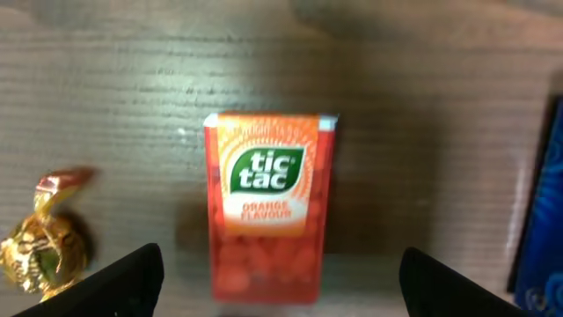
Query: If the arm swaps the places of the gold candy at x=44, y=254 and the blue mint pack, which way does the blue mint pack travel in the image, right or left?
Result: Left.
Query: Is the blue mint pack's center x pixel coordinate less than the gold candy at x=44, y=254's?
Result: No.
